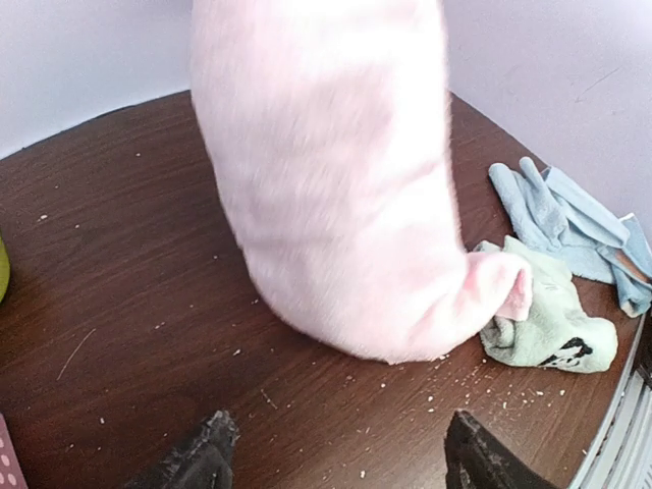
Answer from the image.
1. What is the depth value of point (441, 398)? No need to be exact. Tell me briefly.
Roughly 26 centimetres.
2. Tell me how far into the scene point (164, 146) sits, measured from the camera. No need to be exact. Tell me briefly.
About 38 centimetres from the camera.
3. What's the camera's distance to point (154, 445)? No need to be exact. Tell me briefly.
Close to 19 centimetres.
